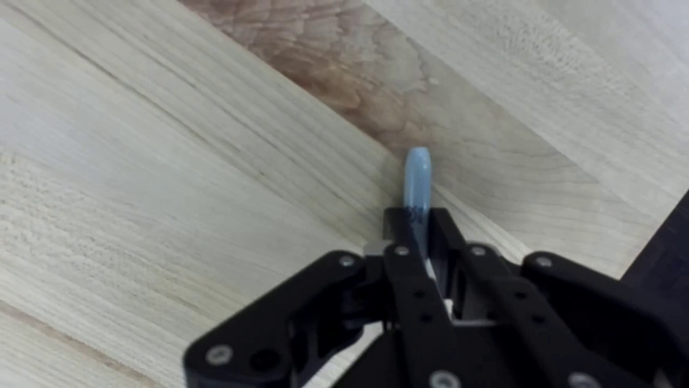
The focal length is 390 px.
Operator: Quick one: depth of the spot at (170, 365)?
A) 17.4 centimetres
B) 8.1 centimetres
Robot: A
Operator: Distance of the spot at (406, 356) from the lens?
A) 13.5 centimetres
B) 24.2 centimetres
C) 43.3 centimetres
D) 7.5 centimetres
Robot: D
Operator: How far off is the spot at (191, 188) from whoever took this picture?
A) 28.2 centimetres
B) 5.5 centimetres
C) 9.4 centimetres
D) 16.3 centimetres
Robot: D
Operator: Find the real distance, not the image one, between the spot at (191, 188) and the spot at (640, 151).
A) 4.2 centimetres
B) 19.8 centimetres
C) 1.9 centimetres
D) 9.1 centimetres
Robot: B
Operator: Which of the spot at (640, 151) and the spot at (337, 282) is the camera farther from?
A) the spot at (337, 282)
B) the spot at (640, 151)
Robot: B
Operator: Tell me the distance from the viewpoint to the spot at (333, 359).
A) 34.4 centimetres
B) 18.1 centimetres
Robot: B
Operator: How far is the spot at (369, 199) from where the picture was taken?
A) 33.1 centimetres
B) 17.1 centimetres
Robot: B
